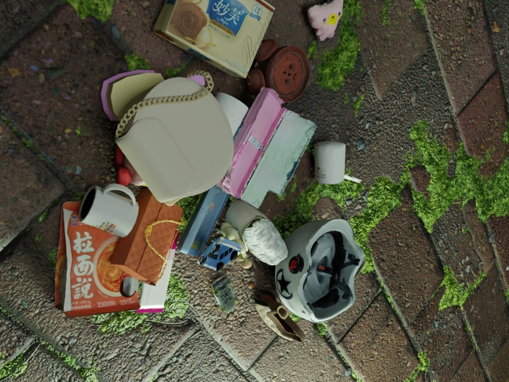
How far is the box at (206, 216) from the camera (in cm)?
119.1
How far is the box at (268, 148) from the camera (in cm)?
113.9
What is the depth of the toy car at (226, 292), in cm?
130.2
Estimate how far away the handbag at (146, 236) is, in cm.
109.2
